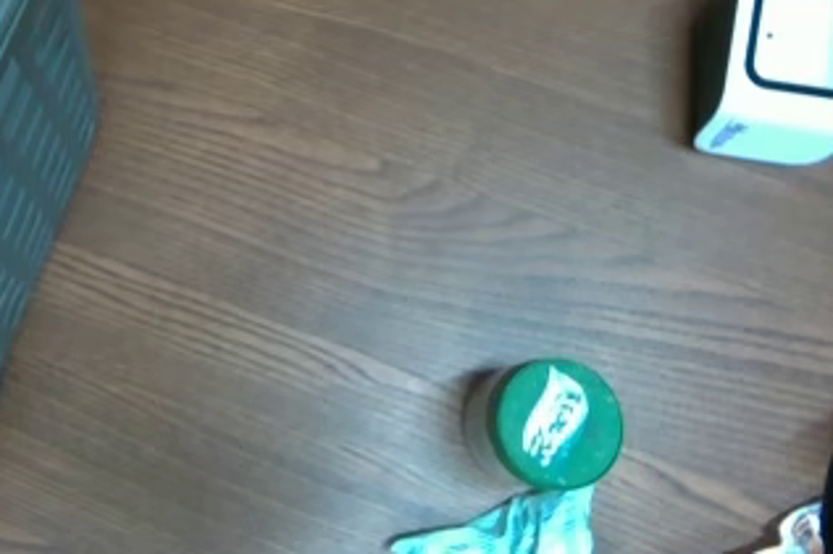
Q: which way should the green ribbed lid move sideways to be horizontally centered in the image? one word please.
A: left
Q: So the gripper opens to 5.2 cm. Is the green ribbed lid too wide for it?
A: yes
